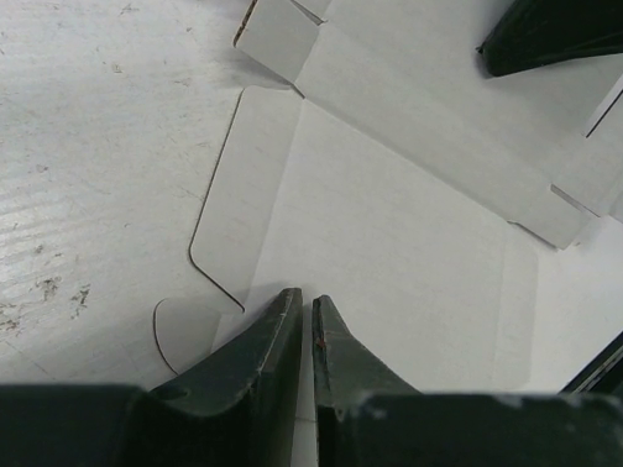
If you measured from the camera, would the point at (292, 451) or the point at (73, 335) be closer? point at (73, 335)
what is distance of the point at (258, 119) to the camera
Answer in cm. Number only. 16.2
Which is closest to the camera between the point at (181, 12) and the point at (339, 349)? point at (339, 349)
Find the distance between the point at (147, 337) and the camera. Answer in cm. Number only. 13.1
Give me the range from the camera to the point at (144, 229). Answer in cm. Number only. 13.6
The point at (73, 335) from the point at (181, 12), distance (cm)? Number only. 10.2
